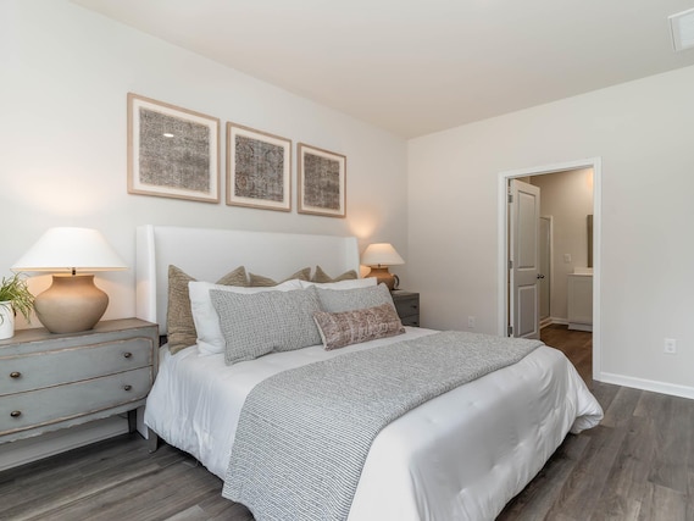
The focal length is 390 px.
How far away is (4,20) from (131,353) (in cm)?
192

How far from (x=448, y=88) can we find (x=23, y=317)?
139 inches

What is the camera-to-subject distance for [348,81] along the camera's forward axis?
10.7 feet

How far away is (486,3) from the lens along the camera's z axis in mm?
2305

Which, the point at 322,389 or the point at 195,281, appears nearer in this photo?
the point at 322,389

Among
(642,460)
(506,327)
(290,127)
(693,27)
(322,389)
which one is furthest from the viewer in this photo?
(506,327)

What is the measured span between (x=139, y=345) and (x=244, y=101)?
2.06m

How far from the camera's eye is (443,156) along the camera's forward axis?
15.1ft

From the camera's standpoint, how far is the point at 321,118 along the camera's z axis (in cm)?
378

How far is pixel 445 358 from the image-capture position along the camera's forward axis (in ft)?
6.59

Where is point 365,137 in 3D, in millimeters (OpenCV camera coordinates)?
(195, -1361, 4277)

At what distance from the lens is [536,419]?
74.8 inches

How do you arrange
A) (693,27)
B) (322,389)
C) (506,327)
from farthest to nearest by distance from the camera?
(506,327)
(693,27)
(322,389)

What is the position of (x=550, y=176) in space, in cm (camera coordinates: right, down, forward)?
(321, -133, 625)

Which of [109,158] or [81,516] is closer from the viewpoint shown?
[81,516]

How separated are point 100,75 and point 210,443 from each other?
2276 millimetres

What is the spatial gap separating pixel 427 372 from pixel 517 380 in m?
0.47

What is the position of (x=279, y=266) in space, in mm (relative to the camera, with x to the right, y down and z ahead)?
(-560, 50, 3181)

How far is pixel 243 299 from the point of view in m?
2.21

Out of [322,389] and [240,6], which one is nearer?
[322,389]

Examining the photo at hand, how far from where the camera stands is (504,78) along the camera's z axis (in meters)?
3.28

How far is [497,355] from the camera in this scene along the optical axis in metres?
2.07

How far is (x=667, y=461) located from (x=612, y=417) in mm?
613
